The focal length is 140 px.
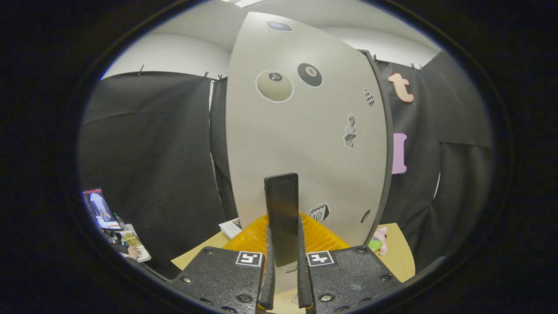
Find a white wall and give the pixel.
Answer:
(174, 54)

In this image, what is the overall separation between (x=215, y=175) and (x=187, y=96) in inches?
33.94

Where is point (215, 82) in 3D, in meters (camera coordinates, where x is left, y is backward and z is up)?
(0.681, -1.089, 0.917)

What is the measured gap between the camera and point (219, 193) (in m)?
1.21

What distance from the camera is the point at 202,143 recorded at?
41.86 inches

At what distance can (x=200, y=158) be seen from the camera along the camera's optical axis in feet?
3.47

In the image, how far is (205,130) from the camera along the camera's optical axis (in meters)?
1.08

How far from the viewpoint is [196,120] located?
999mm

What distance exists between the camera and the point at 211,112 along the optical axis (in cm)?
112.8

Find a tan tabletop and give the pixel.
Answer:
(399, 253)

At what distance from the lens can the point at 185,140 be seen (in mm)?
933

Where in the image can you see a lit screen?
[99, 209]

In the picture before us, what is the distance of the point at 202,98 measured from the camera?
1.00 meters

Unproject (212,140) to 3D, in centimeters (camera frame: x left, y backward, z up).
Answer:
(63.9, -115.4, 22.7)

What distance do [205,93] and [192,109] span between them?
0.753 ft

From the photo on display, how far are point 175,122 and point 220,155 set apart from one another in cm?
52.2

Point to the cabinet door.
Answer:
[305,144]
